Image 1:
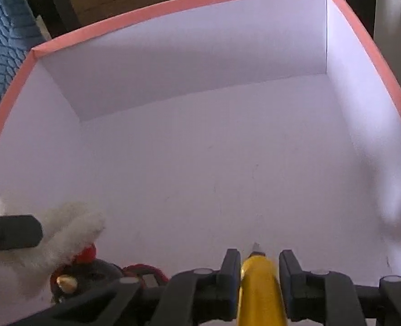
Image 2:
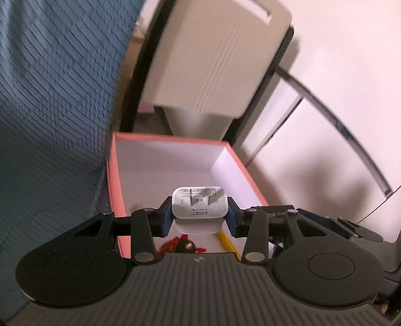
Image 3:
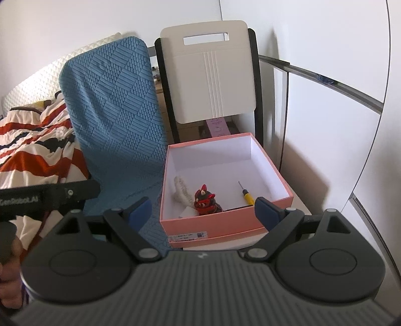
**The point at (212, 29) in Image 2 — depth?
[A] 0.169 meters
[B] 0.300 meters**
B

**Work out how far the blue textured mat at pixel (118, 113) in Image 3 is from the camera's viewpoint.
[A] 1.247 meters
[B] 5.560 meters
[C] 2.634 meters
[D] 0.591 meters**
D

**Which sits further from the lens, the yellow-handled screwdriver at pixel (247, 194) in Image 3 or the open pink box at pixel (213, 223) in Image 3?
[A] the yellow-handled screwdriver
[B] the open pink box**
A

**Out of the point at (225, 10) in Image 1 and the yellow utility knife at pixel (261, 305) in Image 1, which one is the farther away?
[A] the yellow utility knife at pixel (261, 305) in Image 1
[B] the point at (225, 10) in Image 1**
B

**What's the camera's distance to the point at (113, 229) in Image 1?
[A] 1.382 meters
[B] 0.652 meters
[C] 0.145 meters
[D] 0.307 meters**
D

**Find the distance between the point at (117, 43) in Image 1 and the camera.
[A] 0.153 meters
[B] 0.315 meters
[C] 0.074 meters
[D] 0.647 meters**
B

